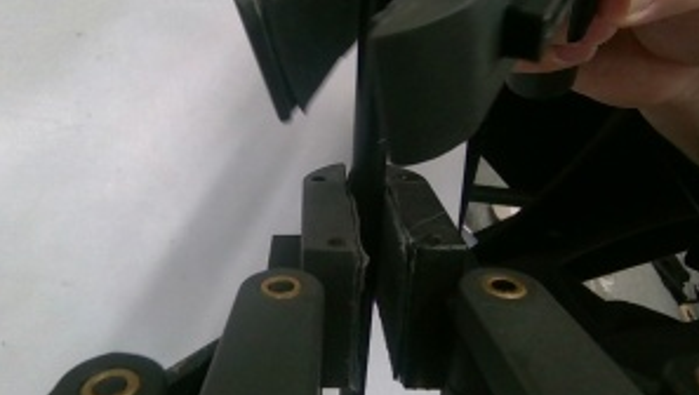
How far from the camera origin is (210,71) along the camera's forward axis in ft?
0.663

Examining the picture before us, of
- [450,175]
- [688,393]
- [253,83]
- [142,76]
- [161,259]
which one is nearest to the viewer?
[688,393]

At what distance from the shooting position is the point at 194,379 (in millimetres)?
66

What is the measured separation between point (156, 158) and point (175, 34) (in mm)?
60

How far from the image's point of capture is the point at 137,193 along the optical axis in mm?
156

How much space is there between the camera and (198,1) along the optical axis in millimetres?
216

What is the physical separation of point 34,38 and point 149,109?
0.041 metres

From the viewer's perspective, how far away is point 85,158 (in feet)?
0.490

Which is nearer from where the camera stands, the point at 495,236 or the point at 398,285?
the point at 398,285

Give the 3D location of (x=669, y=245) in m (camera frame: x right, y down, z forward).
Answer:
(0.284, 0.043, 0.477)

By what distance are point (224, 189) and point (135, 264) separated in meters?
0.046

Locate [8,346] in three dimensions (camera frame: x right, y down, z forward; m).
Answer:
(-0.081, 0.036, 0.115)

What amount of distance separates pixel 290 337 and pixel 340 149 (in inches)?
7.04

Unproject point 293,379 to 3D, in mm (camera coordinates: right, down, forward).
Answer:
(-6, 20, 55)

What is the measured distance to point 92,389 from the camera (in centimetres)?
5.5

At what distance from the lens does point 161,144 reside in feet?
0.559

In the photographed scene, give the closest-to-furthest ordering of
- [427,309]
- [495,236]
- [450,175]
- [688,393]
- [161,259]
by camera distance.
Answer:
[688,393] → [427,309] → [161,259] → [450,175] → [495,236]

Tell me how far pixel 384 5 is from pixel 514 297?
53mm

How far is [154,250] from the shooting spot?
0.497ft

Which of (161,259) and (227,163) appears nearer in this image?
(161,259)

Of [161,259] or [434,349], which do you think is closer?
[434,349]

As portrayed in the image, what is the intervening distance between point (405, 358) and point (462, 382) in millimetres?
10

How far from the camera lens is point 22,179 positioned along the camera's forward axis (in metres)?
0.134
